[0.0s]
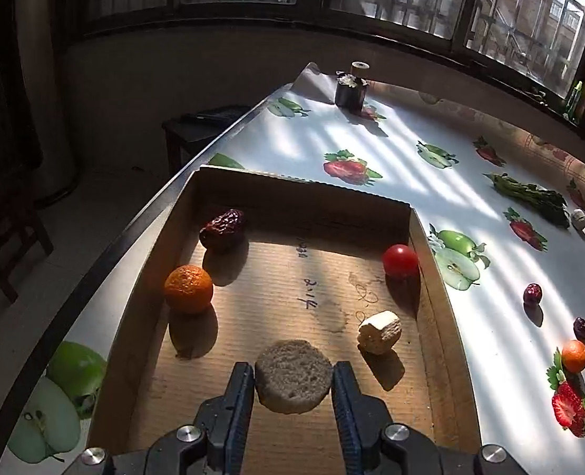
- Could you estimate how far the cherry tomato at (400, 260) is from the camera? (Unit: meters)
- Maybe 0.251 meters.
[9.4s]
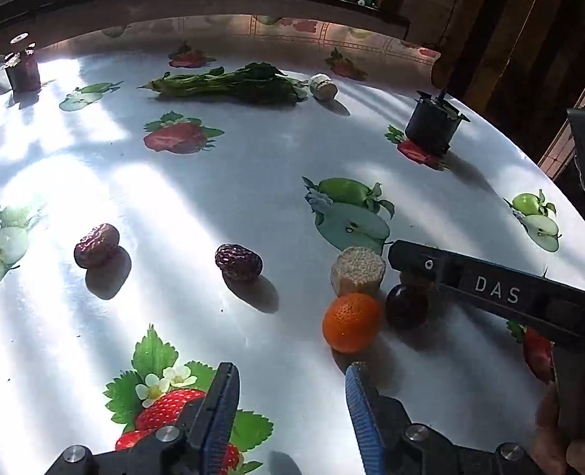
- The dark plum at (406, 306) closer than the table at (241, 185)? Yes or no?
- Yes.
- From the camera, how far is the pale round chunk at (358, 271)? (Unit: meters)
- I'd say 0.178 meters.
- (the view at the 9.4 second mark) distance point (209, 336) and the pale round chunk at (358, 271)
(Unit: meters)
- Somewhere around 0.088 meters.
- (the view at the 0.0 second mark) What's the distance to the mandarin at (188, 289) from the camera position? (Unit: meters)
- About 0.196 meters.
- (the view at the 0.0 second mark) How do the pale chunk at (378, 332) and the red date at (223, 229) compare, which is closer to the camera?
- The pale chunk is in front.
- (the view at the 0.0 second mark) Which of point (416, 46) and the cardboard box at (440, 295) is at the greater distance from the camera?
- It would be point (416, 46).
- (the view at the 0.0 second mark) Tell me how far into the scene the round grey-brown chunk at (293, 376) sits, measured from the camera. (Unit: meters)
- Depth: 0.103 meters.
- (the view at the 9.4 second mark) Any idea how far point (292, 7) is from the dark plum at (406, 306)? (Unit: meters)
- That's roughly 1.186 meters.
